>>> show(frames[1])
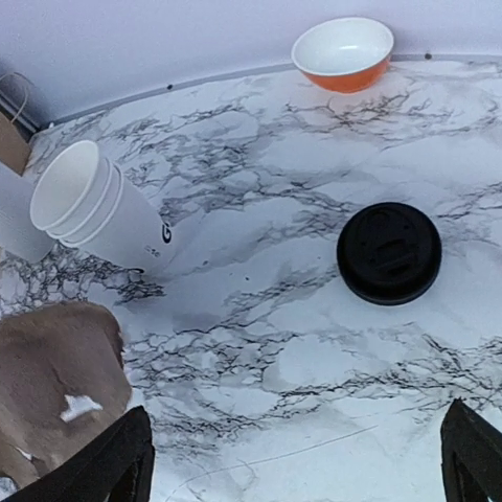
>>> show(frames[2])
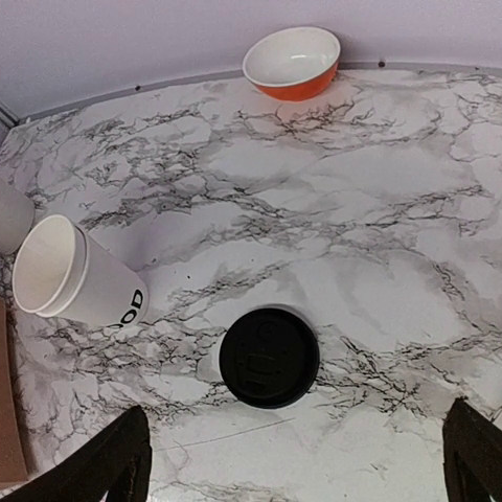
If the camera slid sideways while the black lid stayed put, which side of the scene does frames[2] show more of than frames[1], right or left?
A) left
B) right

B) right

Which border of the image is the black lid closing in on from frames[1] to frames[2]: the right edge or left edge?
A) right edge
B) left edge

B) left edge

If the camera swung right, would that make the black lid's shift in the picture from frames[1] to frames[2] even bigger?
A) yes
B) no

A) yes

